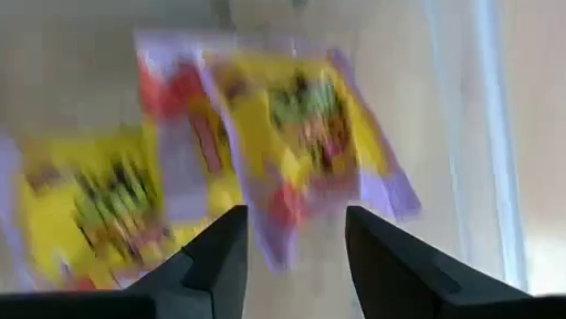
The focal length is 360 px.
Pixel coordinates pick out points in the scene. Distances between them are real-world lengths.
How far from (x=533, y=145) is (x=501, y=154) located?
0.022m

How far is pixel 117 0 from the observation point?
149 millimetres

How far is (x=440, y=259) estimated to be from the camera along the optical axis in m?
0.071

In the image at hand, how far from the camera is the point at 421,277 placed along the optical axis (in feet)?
0.212

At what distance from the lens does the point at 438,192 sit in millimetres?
191

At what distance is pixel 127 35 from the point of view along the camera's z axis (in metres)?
0.150

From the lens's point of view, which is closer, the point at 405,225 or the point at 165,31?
the point at 165,31

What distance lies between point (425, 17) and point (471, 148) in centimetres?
7.4

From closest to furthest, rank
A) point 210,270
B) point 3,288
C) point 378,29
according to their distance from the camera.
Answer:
point 210,270, point 3,288, point 378,29

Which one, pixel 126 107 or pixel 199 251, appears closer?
pixel 199 251

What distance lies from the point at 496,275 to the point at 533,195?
0.050 m

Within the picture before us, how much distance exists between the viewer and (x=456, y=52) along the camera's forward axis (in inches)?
7.48

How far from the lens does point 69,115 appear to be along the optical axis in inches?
5.75

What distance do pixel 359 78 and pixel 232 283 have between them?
12.9 cm

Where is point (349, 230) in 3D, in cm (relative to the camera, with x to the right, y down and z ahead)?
(1.9, 2.0, 10.1)

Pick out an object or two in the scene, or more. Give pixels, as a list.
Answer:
- yellow candy [294,127]

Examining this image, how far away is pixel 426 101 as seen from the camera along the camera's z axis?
0.187 metres

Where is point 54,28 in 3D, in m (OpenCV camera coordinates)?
(-0.094, -0.054, 0.143)
